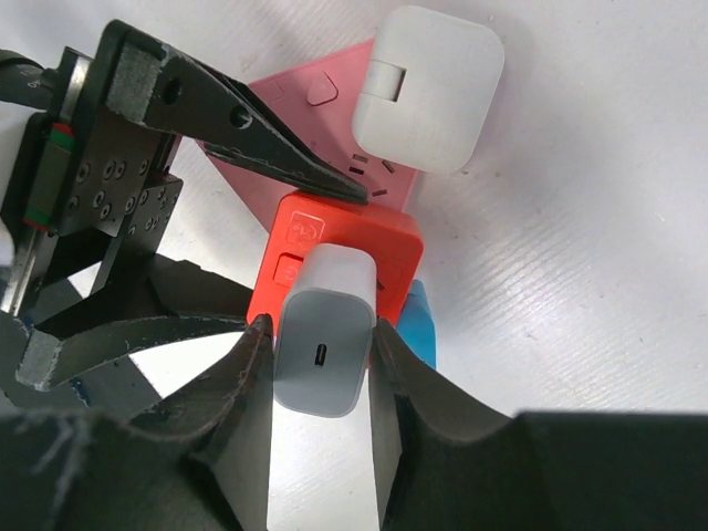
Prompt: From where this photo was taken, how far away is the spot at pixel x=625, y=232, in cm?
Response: 25.1 centimetres

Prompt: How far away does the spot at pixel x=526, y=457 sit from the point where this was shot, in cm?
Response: 3.7 centimetres

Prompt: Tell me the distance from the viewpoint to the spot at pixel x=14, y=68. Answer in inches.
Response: 6.4 inches

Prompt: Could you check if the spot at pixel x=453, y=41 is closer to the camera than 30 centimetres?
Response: Yes

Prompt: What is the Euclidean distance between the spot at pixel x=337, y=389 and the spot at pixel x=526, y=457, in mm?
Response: 108 millimetres

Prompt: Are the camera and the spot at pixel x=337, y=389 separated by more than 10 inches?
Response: No

